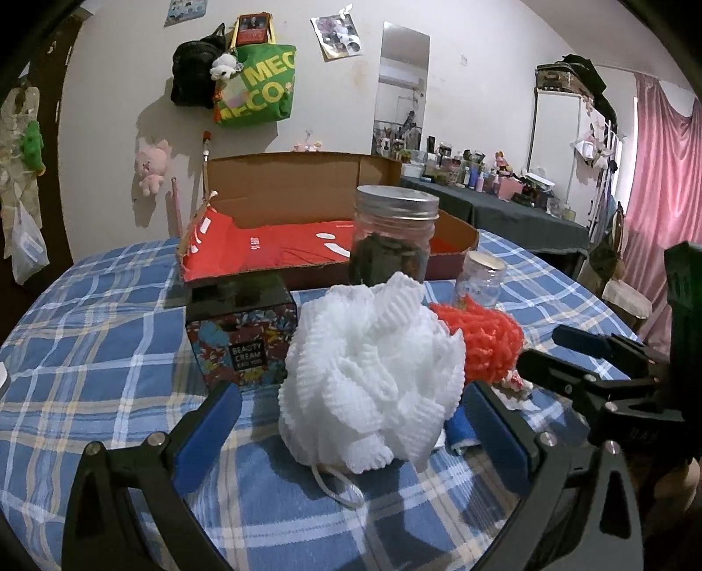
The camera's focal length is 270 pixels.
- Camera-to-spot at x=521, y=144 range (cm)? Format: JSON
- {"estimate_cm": 143.9}
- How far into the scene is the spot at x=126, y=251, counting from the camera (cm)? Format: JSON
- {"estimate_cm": 36.7}
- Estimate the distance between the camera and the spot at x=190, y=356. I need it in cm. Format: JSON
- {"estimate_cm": 18.8}
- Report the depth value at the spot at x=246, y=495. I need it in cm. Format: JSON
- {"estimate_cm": 10.9}
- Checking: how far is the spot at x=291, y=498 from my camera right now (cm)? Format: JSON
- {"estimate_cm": 11.3}
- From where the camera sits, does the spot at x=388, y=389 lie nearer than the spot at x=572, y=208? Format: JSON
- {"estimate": true}
